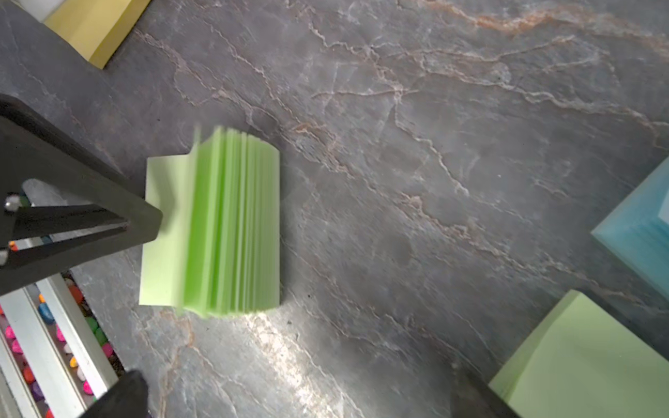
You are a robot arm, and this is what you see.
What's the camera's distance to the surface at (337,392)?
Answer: 17 centimetres
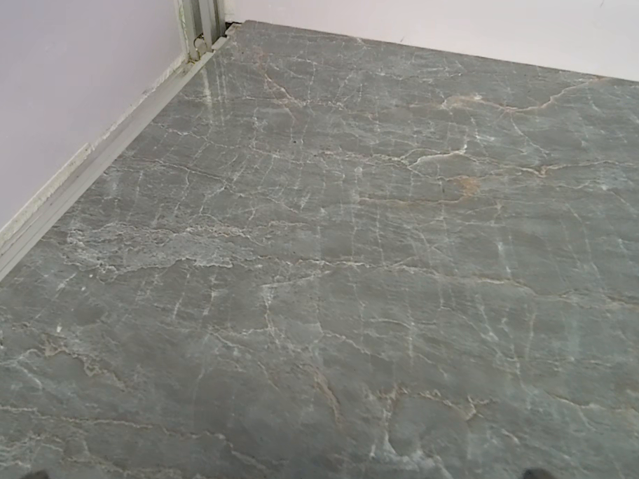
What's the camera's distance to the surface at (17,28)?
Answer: 28 centimetres
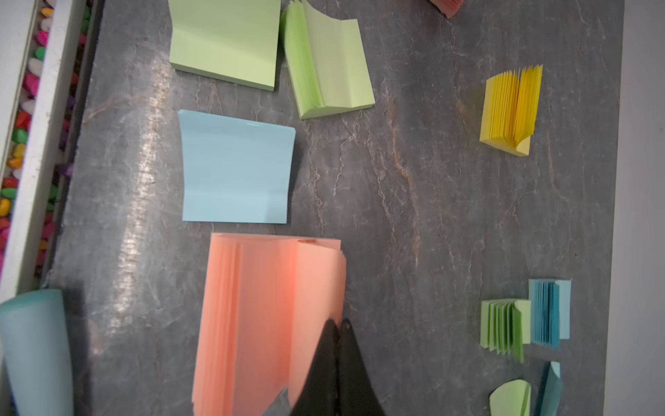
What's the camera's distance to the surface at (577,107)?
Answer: 36 centimetres
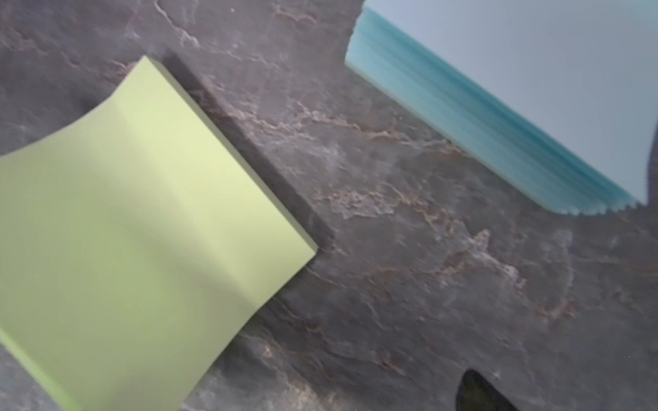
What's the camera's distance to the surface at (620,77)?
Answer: 11 centimetres
